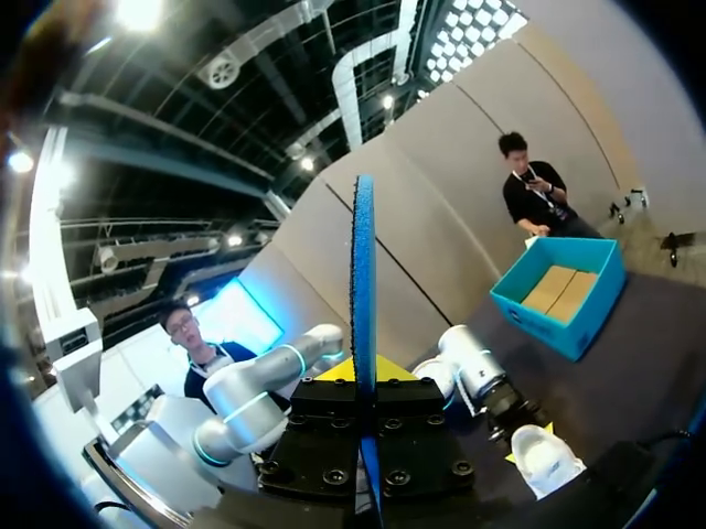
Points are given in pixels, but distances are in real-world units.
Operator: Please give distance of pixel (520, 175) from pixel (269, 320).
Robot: 2.23 metres
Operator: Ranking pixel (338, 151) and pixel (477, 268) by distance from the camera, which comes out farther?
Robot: pixel (338, 151)
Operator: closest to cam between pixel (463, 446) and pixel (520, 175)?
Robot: pixel (463, 446)
